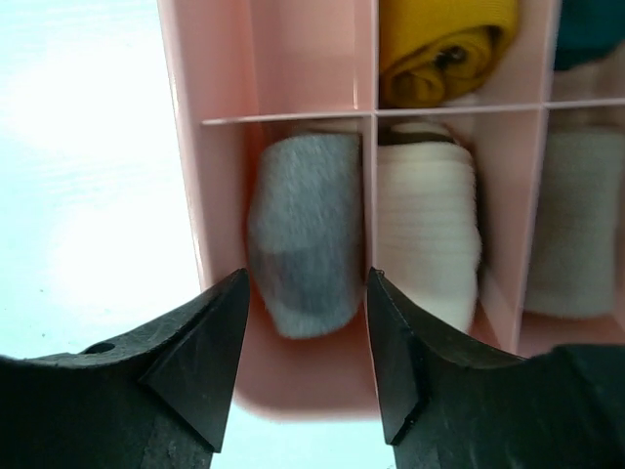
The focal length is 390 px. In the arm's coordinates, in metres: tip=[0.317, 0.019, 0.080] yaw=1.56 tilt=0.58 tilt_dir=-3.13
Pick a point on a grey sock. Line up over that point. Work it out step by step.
Grey sock: at (305, 220)
Going straight down, the gripper lands at: (308, 269)
Gap right in the picture ~ -0.001 m
Gap up in the picture ~ 0.020 m
Picture right, in the arm's axes = (cos(yaw), sin(yaw)) = (cos(1.56), sin(1.56)) = (0.011, 1.000)
Picture up, in the arm's axes = (-sin(yaw), cos(yaw)) = (-1.000, 0.011)
Move = gap right * picture right + gap up * picture up = -0.001 * (0.011, 1.000) + 0.020 * (-1.000, 0.011) = (-0.020, -0.001) m
Target = tip + move = (0.317, 0.019) + (-0.020, -0.001) = (0.297, 0.018) m
Distance to move = sqrt((-0.020)**2 + (-0.001)**2) = 0.02002 m
Lined up before moving (within 0.02 m)? 0.02002 >= 0.02, so no
